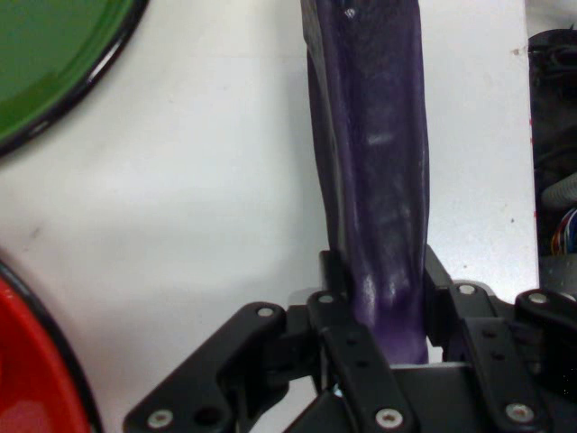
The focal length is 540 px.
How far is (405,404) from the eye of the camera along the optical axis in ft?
0.317

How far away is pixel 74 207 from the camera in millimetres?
237

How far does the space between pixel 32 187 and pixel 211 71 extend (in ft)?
0.303

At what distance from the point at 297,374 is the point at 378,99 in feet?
0.287

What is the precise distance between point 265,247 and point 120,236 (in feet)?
0.205

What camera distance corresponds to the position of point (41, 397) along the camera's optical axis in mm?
202

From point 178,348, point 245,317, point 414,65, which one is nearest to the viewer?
point 245,317

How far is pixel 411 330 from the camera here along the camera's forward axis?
0.175m

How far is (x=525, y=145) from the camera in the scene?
0.823ft

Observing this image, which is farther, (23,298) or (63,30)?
(63,30)

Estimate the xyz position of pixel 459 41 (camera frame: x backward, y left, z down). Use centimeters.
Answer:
(-25.7, -8.0, -8.2)

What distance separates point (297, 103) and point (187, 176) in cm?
5.9

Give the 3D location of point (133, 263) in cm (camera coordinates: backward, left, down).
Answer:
(-23.4, 6.6, 2.1)

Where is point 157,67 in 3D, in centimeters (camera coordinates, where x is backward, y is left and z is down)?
(-24.5, 5.9, -6.7)

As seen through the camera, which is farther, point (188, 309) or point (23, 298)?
point (188, 309)

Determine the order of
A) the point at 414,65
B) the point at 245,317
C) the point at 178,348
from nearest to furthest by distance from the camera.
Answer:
1. the point at 245,317
2. the point at 414,65
3. the point at 178,348

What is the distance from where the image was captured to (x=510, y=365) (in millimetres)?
108

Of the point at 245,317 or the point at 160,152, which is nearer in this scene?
the point at 245,317

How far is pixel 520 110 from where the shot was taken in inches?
9.98

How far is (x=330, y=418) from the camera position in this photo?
0.103m

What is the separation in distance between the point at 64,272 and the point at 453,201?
0.173 meters

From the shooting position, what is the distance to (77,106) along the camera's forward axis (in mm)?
242

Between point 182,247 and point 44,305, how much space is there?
61 mm
